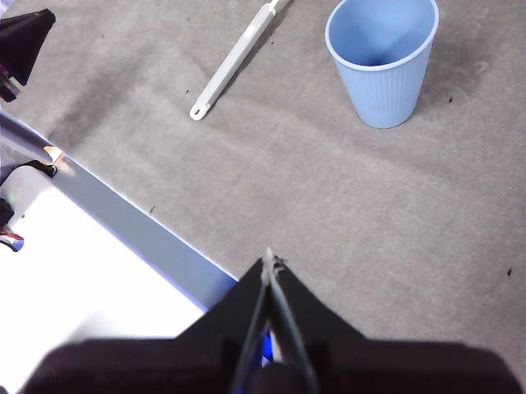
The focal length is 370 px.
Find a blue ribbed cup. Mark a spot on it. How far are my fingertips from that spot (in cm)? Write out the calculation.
Where the fingertips would meet: at (269, 267), depth ≈ 13.4 cm
Blue ribbed cup: at (379, 40), depth ≈ 33.1 cm
Forward = object depth - fingertip depth = 33.1 - 13.4 = 19.7 cm
Right of the fingertips ≈ 9.8 cm
Down from the fingertips ≈ -16.4 cm
Distance = √(forward² + right² + down²) = √(19.7² + 9.8² + (-16.4)²) = 27.4 cm
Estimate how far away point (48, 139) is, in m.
0.512
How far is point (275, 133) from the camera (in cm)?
40.2
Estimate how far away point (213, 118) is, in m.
0.436
